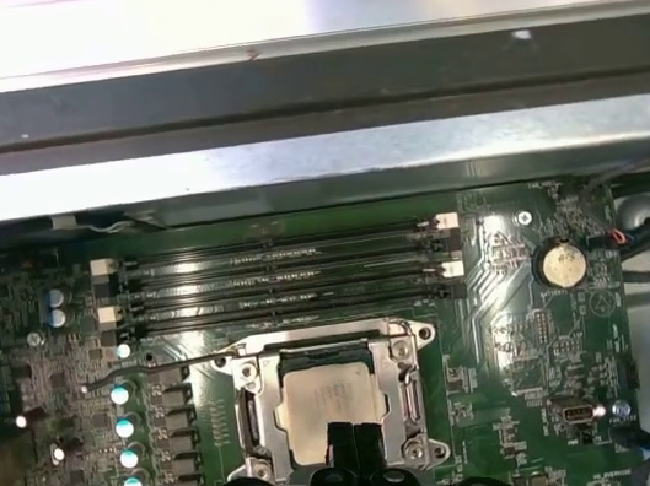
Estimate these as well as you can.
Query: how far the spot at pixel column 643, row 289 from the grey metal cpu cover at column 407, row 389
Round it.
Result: Roughly 13cm
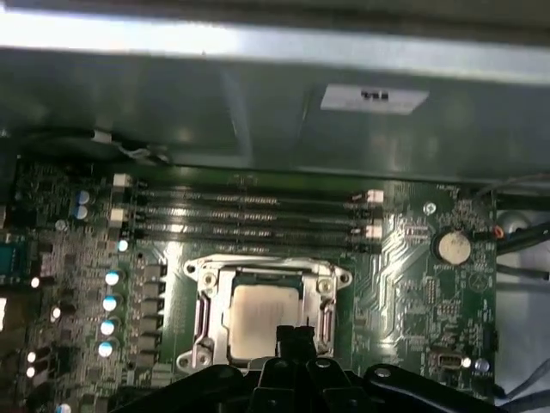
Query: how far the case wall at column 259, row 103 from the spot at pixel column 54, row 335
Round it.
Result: Roughly 19cm
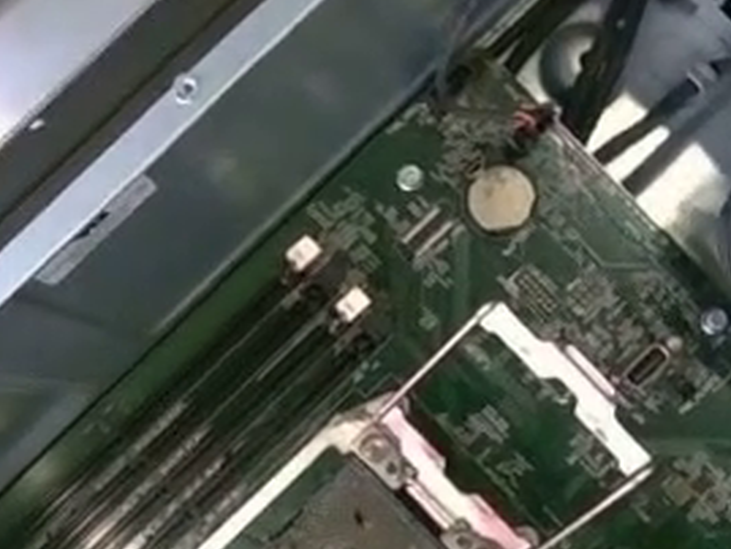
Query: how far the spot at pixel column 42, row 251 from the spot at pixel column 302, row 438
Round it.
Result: Roughly 15cm
